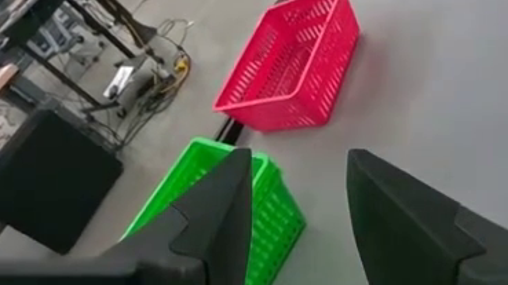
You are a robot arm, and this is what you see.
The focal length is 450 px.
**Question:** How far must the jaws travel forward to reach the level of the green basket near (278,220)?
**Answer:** 7.1 inches.

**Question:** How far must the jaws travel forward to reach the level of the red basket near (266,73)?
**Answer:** 16.0 inches.

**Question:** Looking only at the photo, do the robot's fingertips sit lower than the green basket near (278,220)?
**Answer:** No.

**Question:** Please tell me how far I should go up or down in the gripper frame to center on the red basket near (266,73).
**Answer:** 4.2 inches down.

